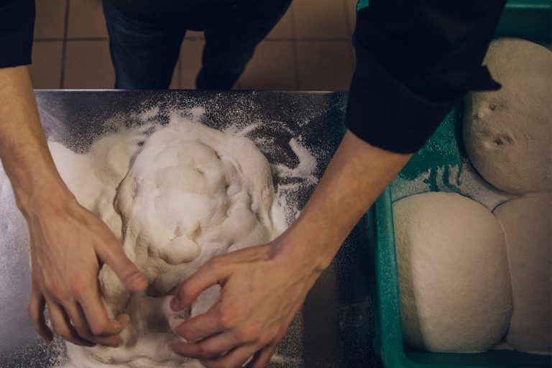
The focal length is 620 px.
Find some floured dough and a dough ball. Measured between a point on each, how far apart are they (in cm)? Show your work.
Floured dough: at (167, 223), depth ~ 76.7 cm
Dough ball: at (451, 274), depth ~ 77.1 cm
Gap in the image plane ~ 35.9 cm
Depth gap = 77.1 - 76.7 = 0.4 cm
Straight-line distance = sqrt(gap in the image plane**2 + depth gap**2) = sqrt(35.9**2 + 0.4**2) = 35.9 cm
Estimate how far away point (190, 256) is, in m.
0.754
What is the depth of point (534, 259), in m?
0.803
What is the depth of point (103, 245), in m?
0.644
